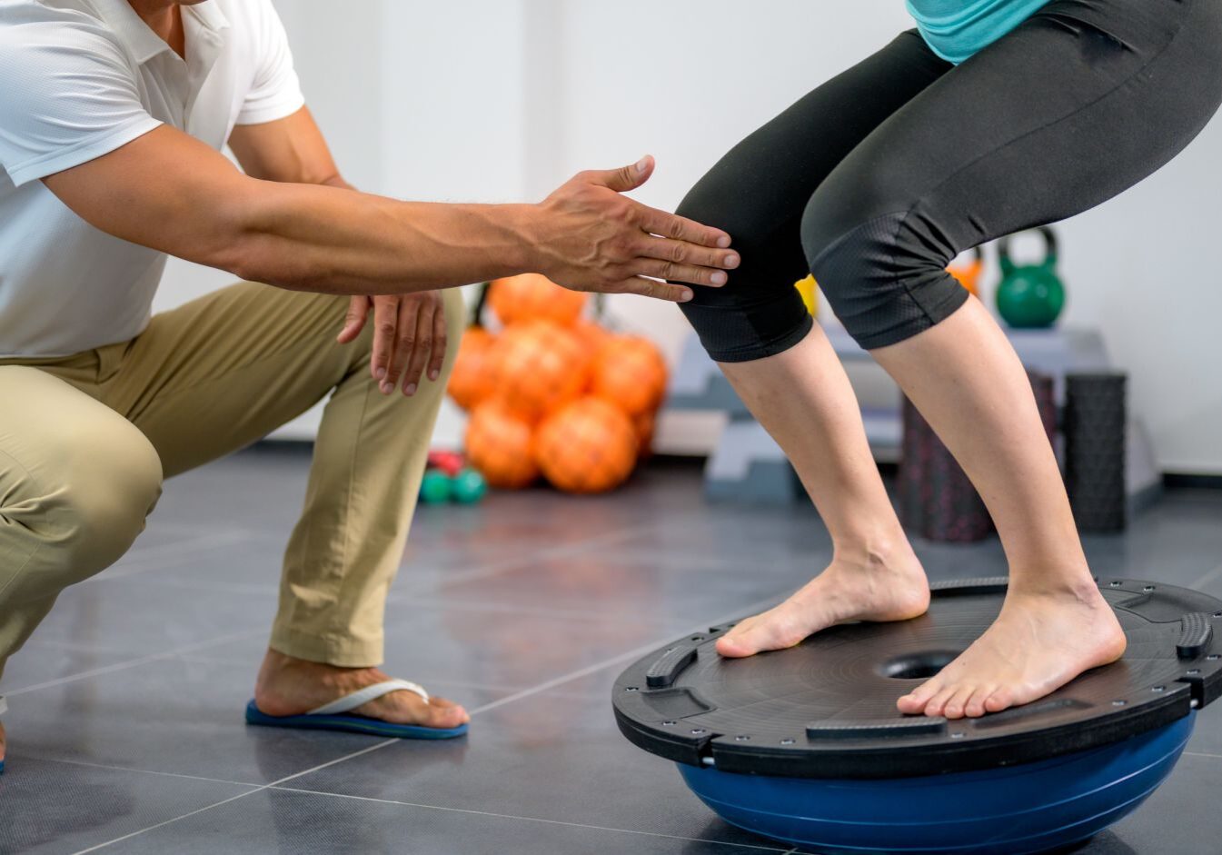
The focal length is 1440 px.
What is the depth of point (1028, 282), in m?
3.701
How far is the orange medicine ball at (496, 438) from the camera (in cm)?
426.6
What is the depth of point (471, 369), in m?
4.328
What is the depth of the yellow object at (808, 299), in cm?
397.9
